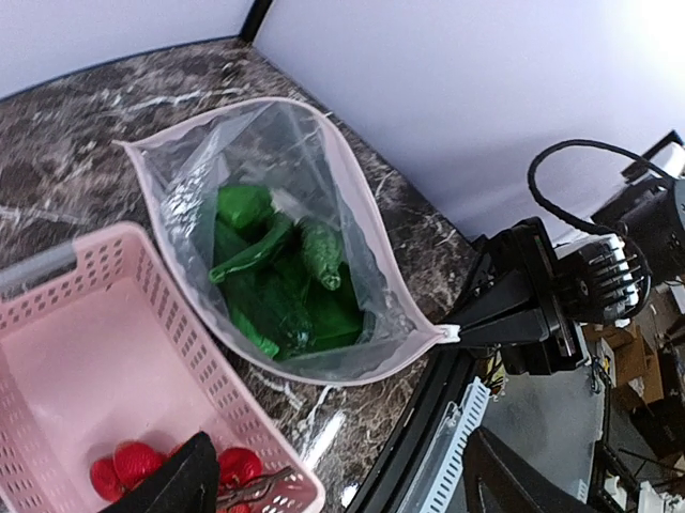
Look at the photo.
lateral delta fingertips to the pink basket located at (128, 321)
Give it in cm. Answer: Left 20.6cm
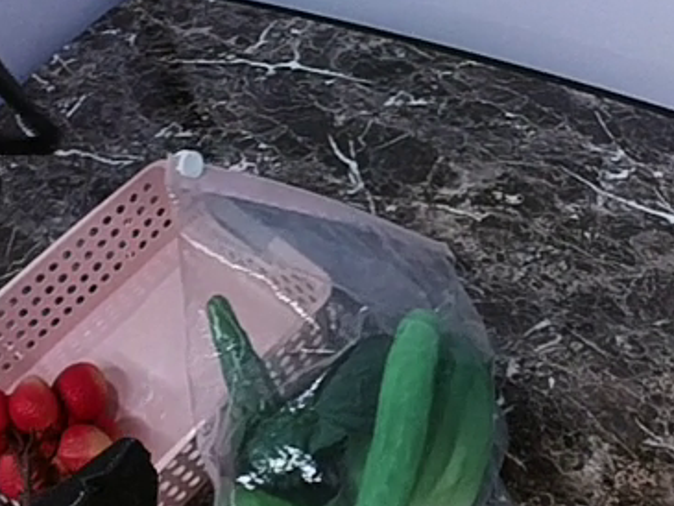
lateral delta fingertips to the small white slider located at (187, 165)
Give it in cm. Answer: Left 13.1cm
